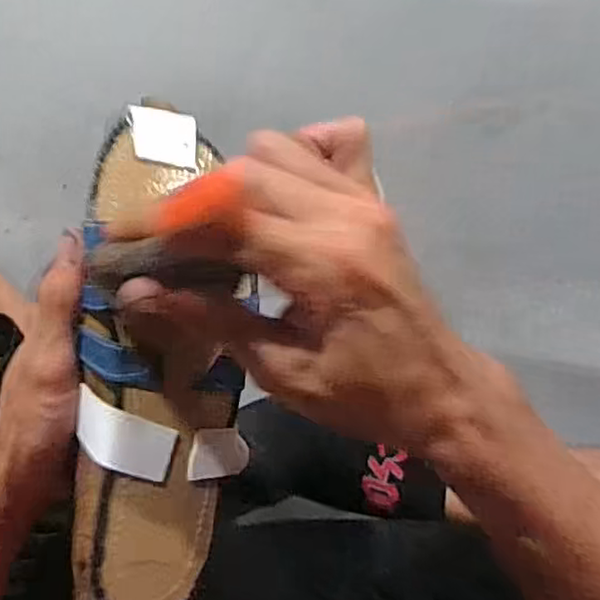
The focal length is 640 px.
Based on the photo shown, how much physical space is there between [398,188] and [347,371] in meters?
0.553

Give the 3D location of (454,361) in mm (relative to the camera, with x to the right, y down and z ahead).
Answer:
(53, 22, 268)

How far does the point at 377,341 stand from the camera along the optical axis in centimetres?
23.7

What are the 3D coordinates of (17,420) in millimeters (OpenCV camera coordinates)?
(-140, 59, 295)

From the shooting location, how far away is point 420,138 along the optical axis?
0.761 m

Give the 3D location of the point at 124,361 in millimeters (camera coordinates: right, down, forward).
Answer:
(-83, 28, 288)

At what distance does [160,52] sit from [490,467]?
667mm

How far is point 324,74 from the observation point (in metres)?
0.775

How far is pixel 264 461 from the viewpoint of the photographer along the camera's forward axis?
63.2cm

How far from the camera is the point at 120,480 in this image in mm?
285

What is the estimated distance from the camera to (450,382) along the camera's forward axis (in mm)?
264

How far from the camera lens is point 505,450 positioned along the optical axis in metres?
0.282

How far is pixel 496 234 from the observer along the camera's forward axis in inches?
29.39

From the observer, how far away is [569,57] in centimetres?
82.0
